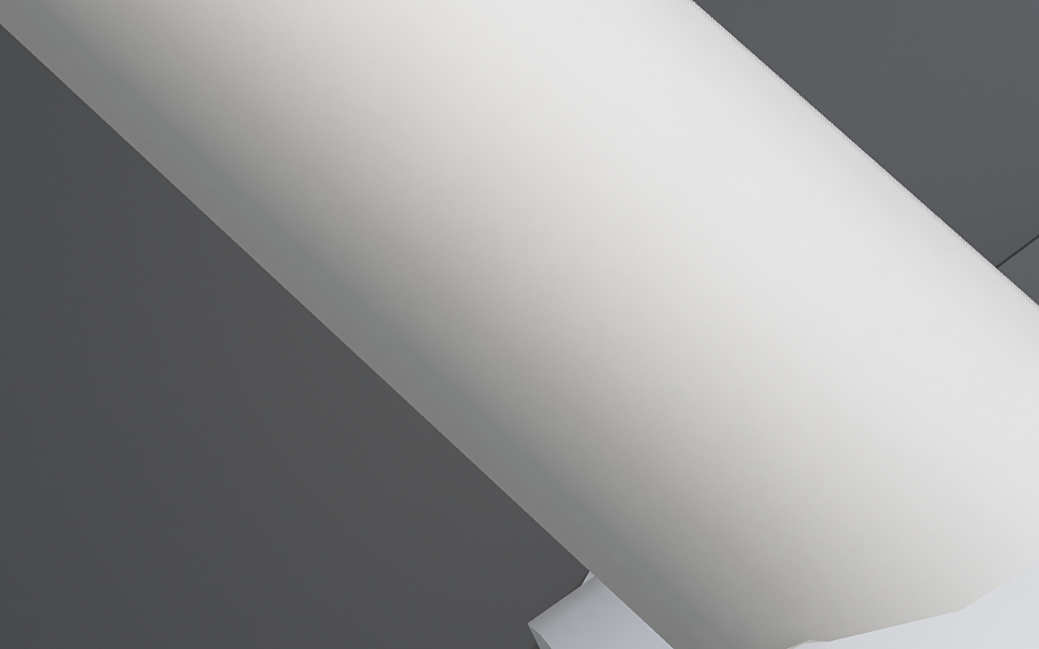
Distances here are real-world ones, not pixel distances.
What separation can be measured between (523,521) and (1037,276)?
166 mm

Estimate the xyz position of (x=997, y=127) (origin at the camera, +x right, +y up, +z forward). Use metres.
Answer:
(0.138, 0.057, 1.169)

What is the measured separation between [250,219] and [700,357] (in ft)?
0.277

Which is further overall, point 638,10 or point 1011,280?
point 1011,280

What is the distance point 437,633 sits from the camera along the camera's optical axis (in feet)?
3.767

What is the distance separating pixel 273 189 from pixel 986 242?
0.534 m

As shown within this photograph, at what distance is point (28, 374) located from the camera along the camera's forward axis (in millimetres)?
1159

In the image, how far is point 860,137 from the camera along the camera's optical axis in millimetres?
1169

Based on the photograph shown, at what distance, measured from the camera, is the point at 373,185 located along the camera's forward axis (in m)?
0.647

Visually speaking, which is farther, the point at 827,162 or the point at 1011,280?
the point at 1011,280

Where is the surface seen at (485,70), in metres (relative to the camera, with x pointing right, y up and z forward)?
(-0.005, 0.040, 0.643)

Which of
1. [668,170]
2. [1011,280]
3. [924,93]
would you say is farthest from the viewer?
[924,93]

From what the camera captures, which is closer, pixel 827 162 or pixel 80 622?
pixel 827 162

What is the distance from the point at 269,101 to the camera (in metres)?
0.652

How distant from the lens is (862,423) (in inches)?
24.65

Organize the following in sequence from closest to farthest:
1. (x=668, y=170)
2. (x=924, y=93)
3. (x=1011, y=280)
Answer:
(x=668, y=170)
(x=1011, y=280)
(x=924, y=93)

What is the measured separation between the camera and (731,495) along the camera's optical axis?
631mm

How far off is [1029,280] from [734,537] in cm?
47.7

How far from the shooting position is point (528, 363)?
641 mm

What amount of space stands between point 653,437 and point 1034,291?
0.476 m

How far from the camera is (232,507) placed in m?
1.153

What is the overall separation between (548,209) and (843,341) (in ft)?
0.168

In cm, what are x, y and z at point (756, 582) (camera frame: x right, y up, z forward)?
(3.7, -4.0, 63.2)
